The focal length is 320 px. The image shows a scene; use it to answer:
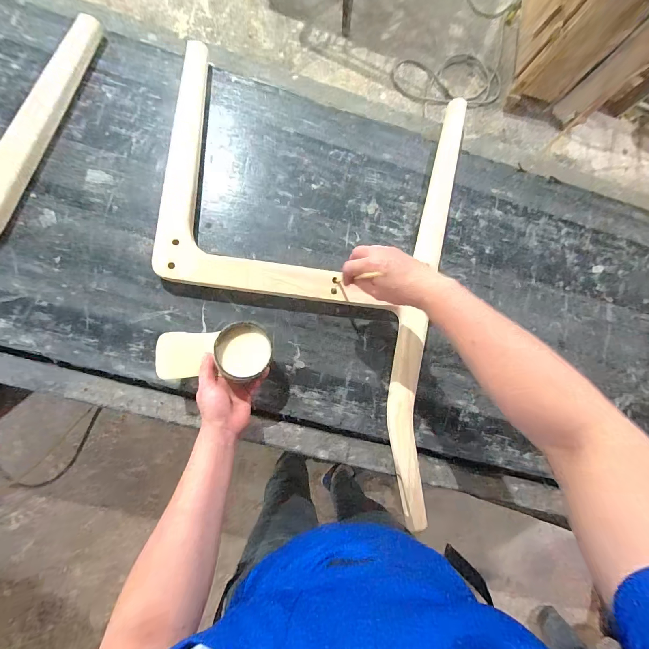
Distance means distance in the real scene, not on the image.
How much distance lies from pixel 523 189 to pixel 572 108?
47.42 inches

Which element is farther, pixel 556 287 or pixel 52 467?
pixel 52 467

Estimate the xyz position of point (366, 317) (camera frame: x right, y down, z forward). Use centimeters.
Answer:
(7.6, -1.3, 56.9)

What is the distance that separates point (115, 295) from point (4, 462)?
1132mm

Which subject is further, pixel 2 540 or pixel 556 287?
pixel 2 540

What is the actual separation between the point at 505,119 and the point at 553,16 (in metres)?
0.336

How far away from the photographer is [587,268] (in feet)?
2.096

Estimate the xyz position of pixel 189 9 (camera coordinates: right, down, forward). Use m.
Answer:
(-0.568, -1.323, 1.332)

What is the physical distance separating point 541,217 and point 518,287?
0.501 ft

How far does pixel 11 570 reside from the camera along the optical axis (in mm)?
1037

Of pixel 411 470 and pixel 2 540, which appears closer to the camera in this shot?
pixel 411 470

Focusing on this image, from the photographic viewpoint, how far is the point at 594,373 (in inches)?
24.27

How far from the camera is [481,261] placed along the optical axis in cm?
61.0

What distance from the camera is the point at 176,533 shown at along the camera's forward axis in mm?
338

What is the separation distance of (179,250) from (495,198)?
1.960 feet

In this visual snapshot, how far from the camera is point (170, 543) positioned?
13.00 inches

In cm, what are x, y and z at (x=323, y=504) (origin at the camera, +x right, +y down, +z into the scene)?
(-0.5, 66.1, 116.8)

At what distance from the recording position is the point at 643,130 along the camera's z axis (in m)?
1.484

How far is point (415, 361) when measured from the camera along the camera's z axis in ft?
1.779

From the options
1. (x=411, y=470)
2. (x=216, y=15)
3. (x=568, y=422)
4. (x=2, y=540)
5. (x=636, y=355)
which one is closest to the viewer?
(x=568, y=422)

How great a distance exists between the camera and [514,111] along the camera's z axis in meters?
1.408

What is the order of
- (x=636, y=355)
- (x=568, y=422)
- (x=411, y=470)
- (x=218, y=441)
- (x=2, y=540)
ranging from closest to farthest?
(x=568, y=422) → (x=218, y=441) → (x=411, y=470) → (x=636, y=355) → (x=2, y=540)
